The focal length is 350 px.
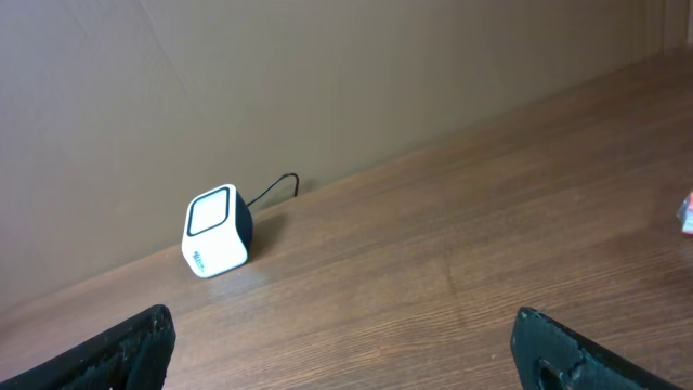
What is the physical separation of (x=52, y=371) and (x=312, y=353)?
290mm

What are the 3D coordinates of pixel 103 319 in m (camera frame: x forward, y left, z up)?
(0.549, 0.379, -0.198)

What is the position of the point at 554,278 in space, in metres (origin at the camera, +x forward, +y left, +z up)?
(0.288, -0.175, -0.070)

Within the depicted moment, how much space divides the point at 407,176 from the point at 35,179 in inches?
26.47

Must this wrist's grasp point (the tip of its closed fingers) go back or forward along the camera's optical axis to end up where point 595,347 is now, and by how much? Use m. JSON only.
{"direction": "back", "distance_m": 0.026}

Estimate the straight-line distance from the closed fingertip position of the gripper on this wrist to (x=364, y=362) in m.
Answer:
0.227

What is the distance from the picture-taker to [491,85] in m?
0.582

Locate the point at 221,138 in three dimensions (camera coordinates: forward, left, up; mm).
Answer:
(614, 213, 97)

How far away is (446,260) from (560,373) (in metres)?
0.289

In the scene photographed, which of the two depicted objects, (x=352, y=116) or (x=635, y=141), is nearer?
(x=635, y=141)

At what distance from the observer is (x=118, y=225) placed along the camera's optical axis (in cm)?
68.8

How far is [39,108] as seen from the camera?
1.906ft

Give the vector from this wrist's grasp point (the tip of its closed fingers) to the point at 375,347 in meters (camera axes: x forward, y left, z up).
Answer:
(0.208, -0.028, -0.098)

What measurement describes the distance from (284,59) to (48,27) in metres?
0.354

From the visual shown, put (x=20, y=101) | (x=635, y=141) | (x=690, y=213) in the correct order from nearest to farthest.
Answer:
(x=690, y=213) → (x=635, y=141) → (x=20, y=101)

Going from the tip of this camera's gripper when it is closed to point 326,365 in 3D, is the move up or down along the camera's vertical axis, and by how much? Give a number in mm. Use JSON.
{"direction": "down", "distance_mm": 116}

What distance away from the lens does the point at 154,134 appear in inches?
23.93

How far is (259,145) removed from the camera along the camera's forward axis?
62.2 cm

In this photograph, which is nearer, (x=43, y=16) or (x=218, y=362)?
(x=218, y=362)

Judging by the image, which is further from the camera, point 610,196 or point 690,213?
point 610,196

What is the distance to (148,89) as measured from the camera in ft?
1.877

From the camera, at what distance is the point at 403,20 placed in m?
0.533

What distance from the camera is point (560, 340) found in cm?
7.4

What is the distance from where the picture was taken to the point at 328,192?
61.2cm

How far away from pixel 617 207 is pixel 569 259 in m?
0.081

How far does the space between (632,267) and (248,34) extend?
54.7 cm

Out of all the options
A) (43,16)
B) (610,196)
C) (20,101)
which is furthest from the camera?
(20,101)
